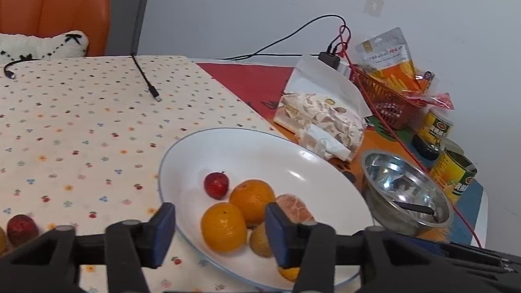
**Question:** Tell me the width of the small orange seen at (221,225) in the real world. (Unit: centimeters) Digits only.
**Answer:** 3.3

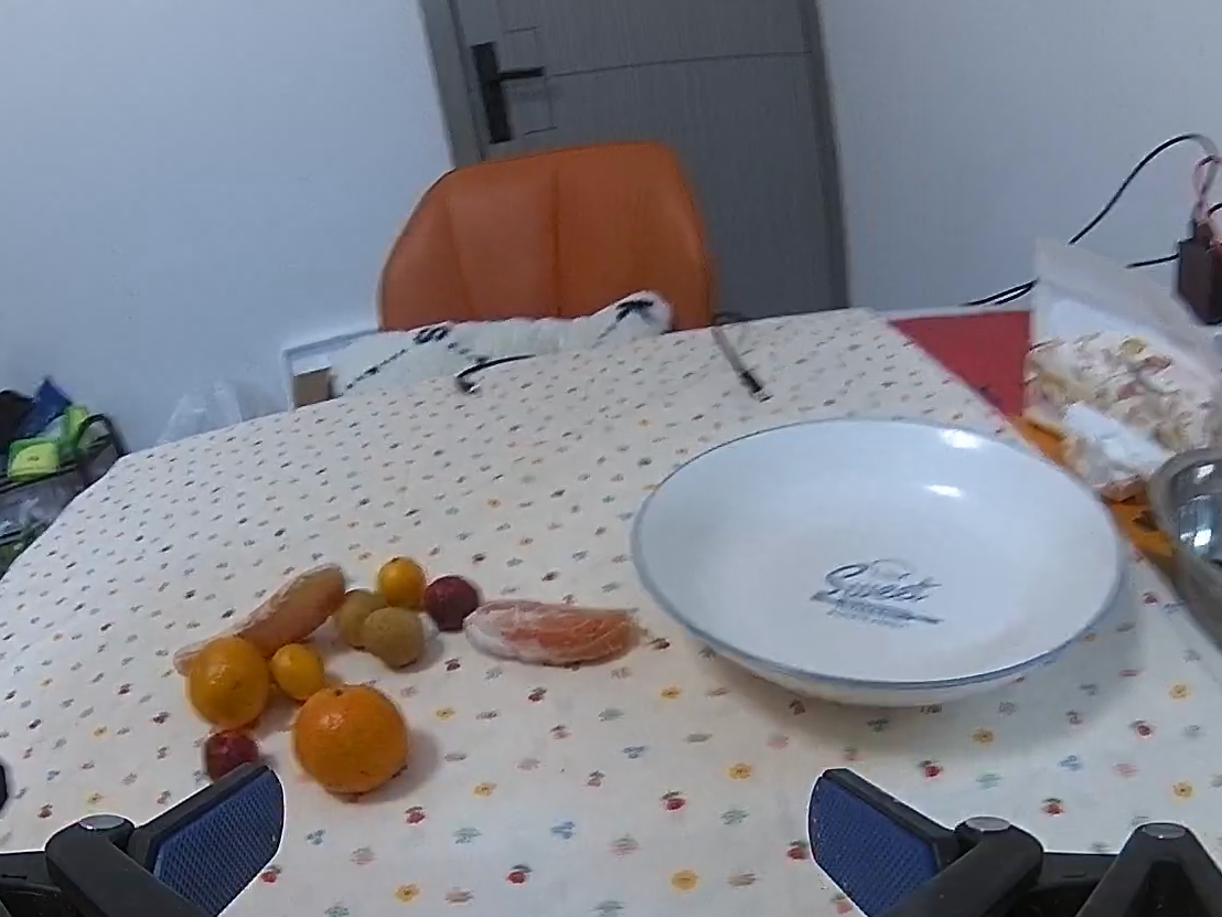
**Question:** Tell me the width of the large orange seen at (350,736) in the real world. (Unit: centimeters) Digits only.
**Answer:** 4.1

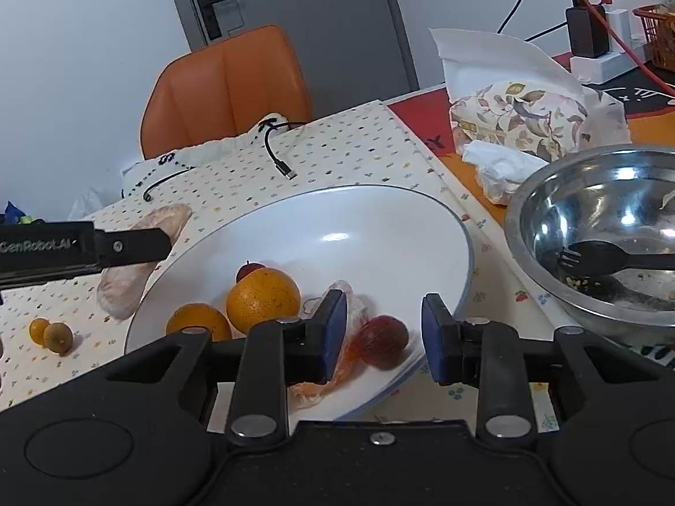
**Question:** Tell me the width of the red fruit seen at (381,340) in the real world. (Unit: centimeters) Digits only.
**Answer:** 2.2

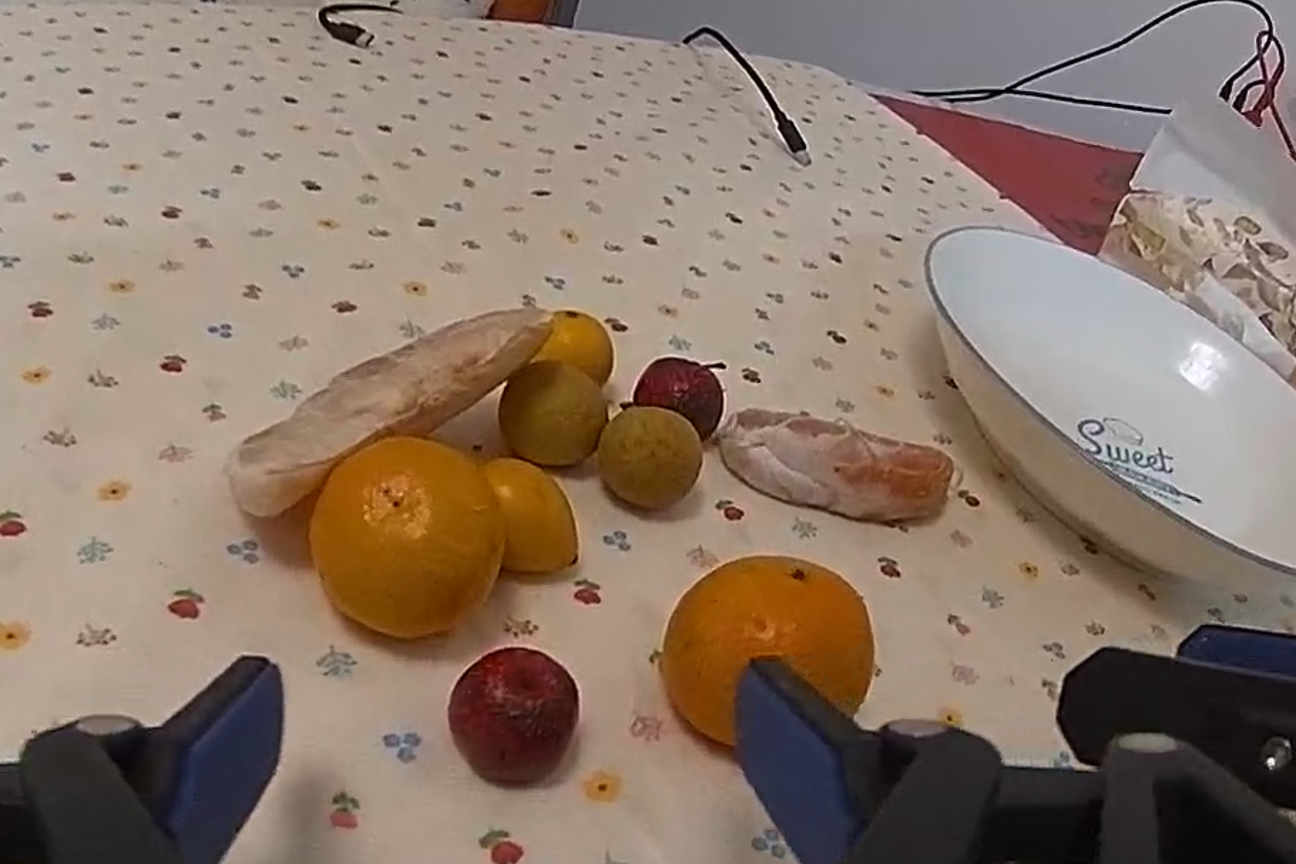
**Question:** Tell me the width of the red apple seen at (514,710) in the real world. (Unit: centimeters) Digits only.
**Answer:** 2.4

